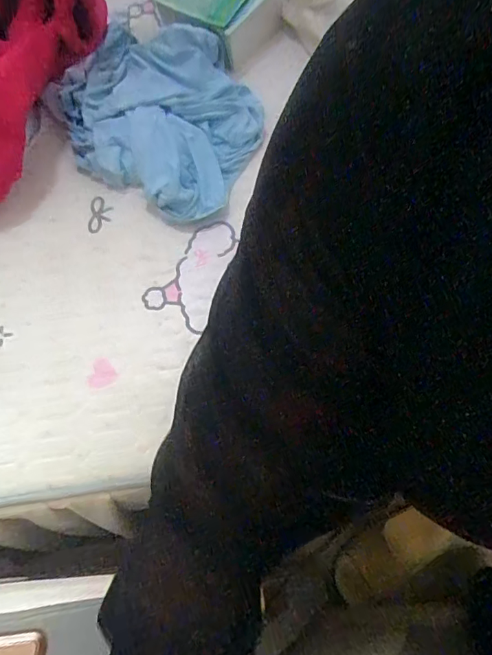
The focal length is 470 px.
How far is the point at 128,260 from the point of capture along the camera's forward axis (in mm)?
656

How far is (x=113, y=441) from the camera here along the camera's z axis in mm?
579

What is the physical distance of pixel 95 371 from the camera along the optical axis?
611 millimetres

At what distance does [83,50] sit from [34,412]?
652mm

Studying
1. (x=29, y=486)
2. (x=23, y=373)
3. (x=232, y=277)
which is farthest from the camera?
(x=23, y=373)

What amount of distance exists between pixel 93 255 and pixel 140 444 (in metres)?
0.274

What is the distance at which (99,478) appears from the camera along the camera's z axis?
0.562m

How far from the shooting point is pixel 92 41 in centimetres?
83.1

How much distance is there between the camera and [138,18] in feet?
2.625

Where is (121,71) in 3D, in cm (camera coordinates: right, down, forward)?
(-19.0, -39.2, 71.8)

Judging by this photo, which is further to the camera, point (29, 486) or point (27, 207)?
point (27, 207)

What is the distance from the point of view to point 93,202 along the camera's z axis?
68.9 cm

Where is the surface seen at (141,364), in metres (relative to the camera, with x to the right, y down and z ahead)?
(-0.137, 0.049, 0.614)

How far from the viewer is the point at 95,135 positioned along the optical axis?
2.317ft

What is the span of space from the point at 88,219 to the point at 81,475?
0.357 m

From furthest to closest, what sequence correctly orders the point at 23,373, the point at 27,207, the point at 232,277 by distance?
the point at 27,207 → the point at 23,373 → the point at 232,277

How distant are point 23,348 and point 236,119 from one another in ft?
1.465

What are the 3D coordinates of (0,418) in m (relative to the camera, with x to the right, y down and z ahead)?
(-0.312, 0.116, 0.597)

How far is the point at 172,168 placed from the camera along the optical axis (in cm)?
66.0

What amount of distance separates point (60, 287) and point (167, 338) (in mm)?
167

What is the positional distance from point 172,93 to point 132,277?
274mm

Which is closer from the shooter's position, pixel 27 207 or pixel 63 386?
pixel 63 386

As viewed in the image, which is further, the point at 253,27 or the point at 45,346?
the point at 253,27
